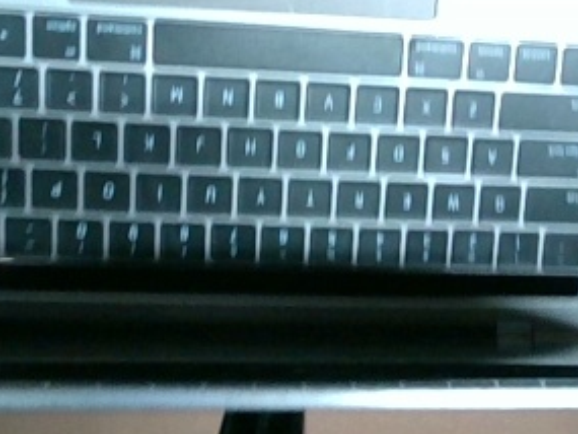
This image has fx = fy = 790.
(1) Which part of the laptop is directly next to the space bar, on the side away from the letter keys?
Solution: The trackpad is next to the space bar on that side.
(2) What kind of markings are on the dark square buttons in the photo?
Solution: They are marked with pale letters and symbols that appear upside down.
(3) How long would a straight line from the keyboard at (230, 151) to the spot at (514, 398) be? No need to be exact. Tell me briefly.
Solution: Approximately 14 cm.
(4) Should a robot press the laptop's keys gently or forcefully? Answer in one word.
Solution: Gently
